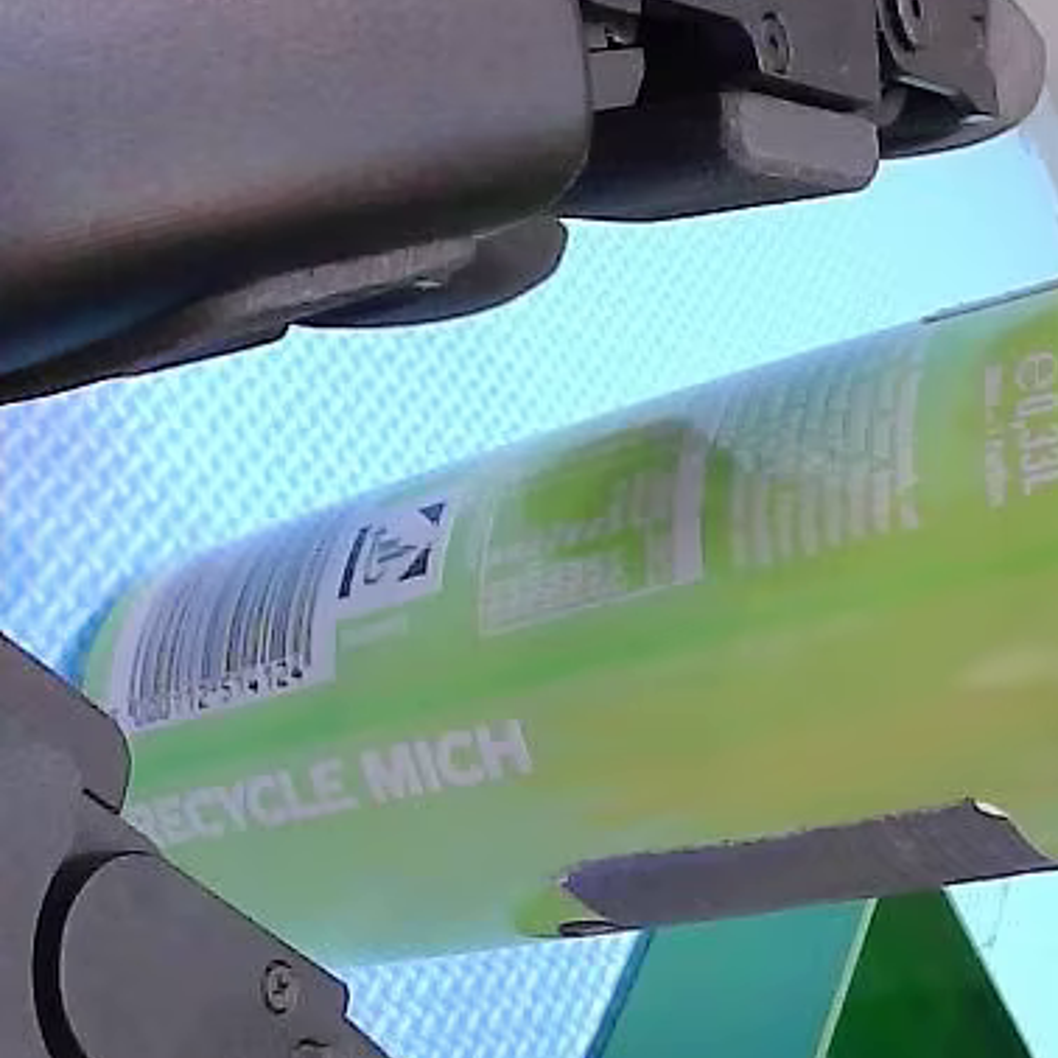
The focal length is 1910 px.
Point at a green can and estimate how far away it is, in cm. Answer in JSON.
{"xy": [947, 597], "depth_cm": 16.4}
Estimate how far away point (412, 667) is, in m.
0.192
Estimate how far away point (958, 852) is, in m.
0.180
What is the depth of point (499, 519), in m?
0.192
